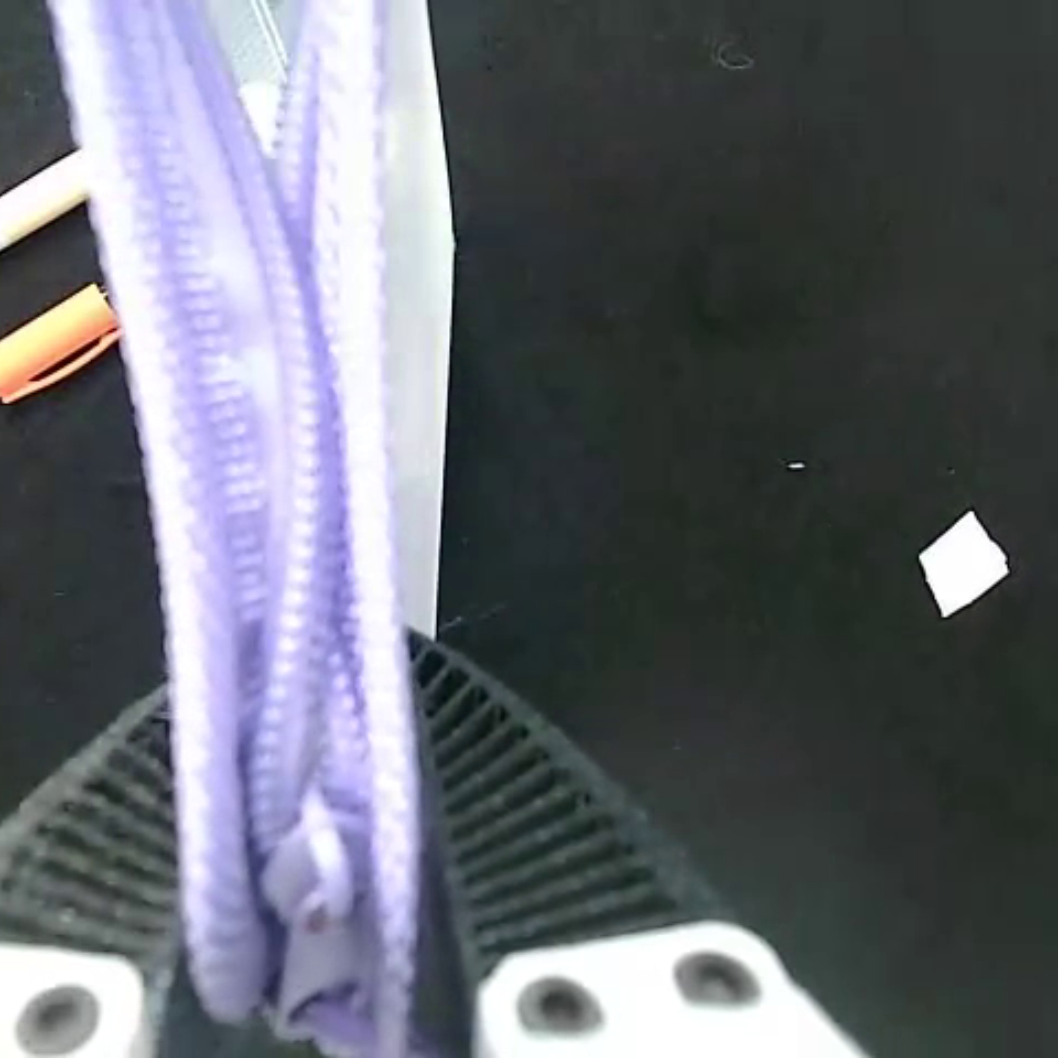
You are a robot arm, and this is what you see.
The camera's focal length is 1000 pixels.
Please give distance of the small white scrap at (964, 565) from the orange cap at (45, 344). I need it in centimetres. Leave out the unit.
26.1
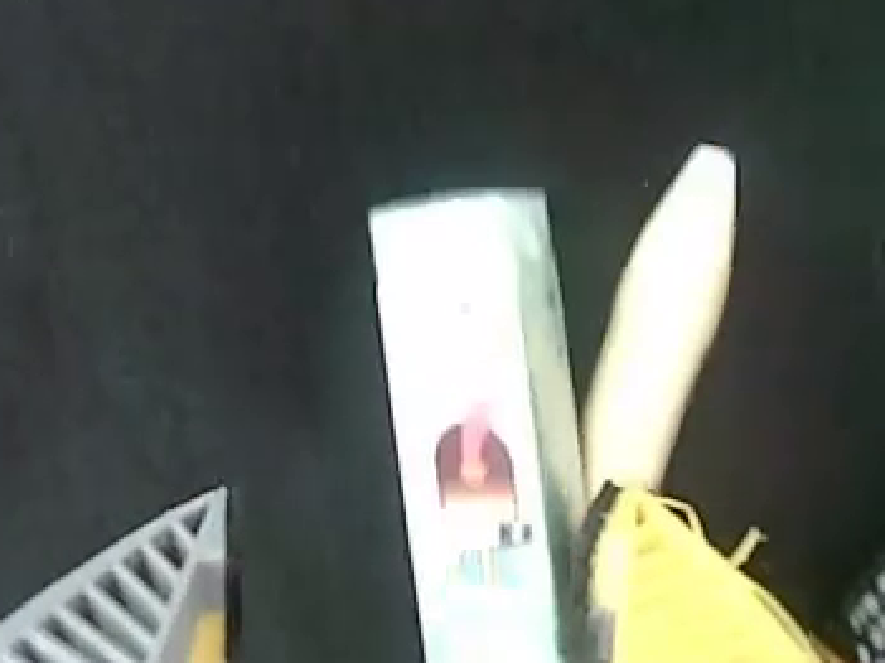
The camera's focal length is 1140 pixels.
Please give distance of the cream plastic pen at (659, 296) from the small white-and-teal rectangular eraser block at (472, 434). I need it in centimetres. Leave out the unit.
2.8
